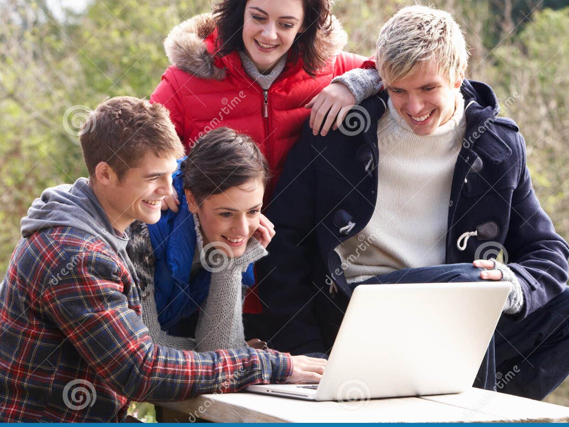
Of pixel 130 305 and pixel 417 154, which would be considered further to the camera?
pixel 417 154

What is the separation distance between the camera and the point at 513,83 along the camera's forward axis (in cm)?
1841

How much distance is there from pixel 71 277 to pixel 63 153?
12254mm

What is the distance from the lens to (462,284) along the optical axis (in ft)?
15.1

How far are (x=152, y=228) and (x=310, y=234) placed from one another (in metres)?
1.08

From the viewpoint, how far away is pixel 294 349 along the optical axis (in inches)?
252

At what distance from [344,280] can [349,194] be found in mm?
348

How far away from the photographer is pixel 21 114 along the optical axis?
57.0 ft

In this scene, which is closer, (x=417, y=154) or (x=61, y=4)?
(x=417, y=154)

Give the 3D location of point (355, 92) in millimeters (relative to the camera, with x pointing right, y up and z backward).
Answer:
(281, 481, -6691)

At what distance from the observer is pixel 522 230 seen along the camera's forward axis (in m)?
6.83

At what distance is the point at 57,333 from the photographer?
15.6ft

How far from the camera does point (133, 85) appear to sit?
1575 cm

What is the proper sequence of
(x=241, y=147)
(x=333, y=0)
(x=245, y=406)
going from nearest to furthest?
(x=245, y=406) → (x=241, y=147) → (x=333, y=0)

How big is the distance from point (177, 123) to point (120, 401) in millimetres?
2179

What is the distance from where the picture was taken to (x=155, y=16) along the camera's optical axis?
16017 millimetres

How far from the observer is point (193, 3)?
16016mm

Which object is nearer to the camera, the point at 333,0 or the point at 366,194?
the point at 366,194

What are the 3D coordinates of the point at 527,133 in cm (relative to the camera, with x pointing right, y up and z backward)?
(259, 85, -1798)

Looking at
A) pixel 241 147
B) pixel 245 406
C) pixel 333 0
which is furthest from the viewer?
pixel 333 0

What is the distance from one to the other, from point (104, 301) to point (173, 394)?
0.34m

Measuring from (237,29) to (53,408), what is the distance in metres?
2.73

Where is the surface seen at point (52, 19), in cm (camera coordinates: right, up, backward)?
(-246, 205, -1788)
